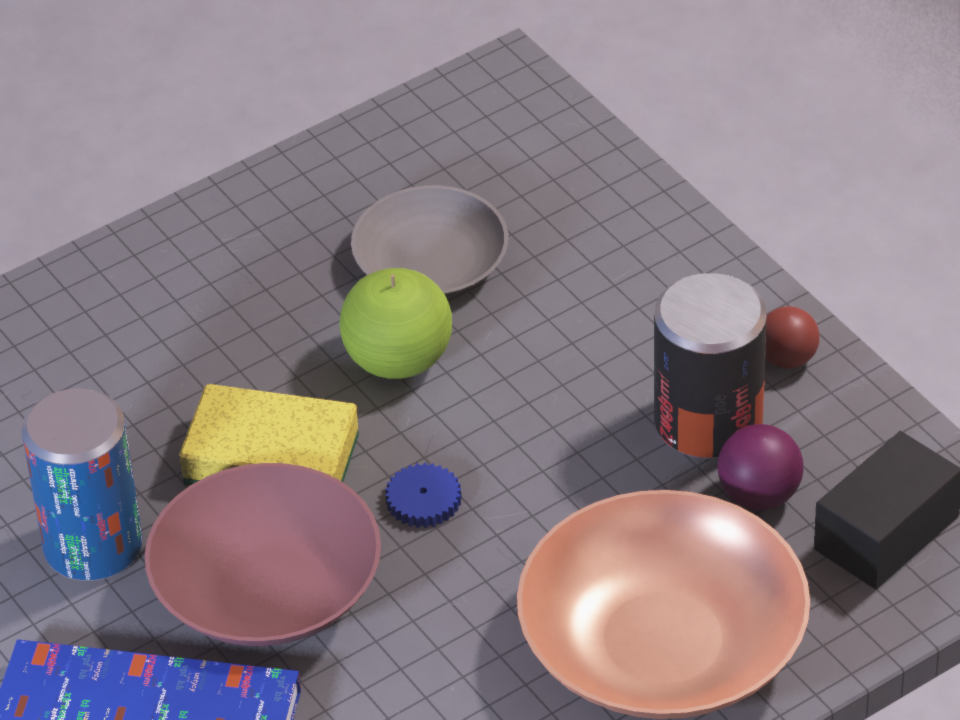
Q: distance between the can @ (x=82, y=484) and the box @ (x=887, y=509)? (Unit: m) No need to be exact. Close to 0.5 metres.
I'd like the distance from the camera to the surface at (x=149, y=431). (Unit: m) No need to be exact. Around 2.4 metres.
Between the surface at (x=599, y=420) and the surface at (x=43, y=363), what's the distance? (Unit: m) No need to be exact. Just about 0.4 metres.
Is the camera more than 6 metres away from the box @ (x=887, y=509)? No.
Camera-to-bowl @ (x=663, y=603) range? (Unit: m) No need to be exact. Estimated at 2.3 metres.
What distance separates the ball @ (x=790, y=337) from the bowl @ (x=663, y=603)? (Unit: m) No need to be exact. They're about 0.2 metres apart.
